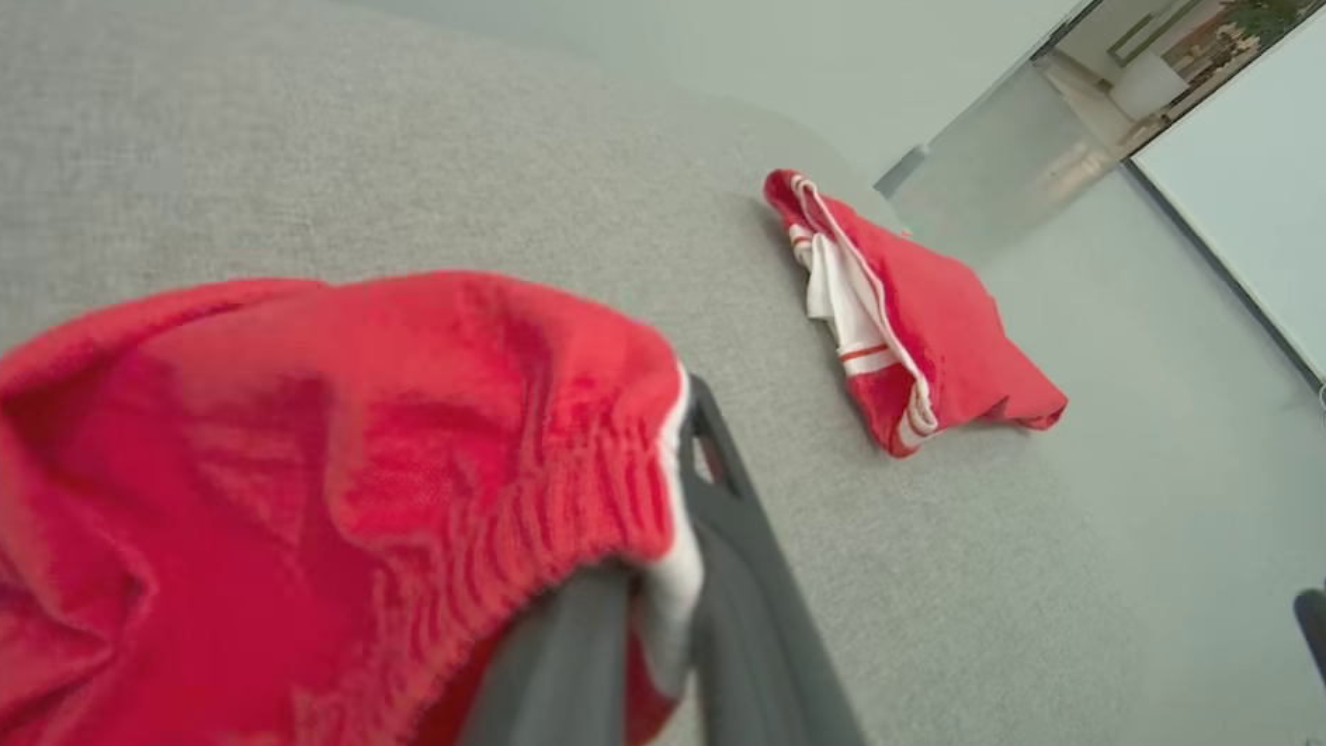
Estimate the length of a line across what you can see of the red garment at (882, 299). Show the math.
Physical size ≈ 17.1 cm
Opposite edges: (787, 170), (972, 421)
Size in pixels = √((972 - 787)² + (421 - 170)²) = 312 px
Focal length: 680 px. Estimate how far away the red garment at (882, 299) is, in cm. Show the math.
Depth = focal length · physical size / size in pixels = 680 · 17.1 / 312 = 37.3 cm
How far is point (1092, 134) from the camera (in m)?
3.574
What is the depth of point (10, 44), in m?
0.212
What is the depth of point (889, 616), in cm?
28.4
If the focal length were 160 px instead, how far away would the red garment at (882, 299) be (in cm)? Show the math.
Depth = focal length · physical size / size in pixels = 160 · 17.1 / 312 = 8.8 cm
